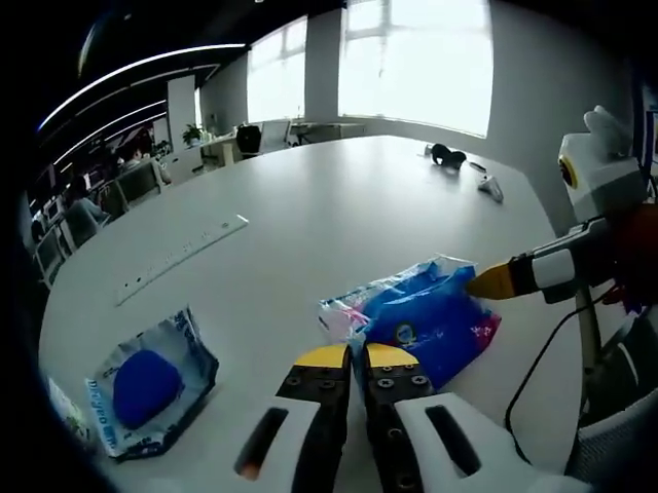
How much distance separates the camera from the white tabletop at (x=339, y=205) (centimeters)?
Maybe 42.3 cm.
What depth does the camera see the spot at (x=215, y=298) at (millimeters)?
That's 224 mm.
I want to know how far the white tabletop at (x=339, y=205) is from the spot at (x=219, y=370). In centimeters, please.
It's about 35.2 cm.
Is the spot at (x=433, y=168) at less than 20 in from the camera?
No
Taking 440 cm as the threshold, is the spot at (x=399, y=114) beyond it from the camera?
No
